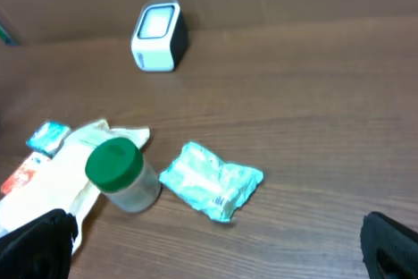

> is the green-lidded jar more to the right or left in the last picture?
left
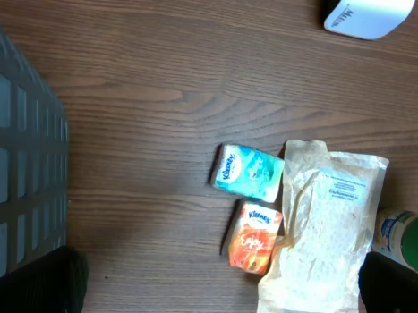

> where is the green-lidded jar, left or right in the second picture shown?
right
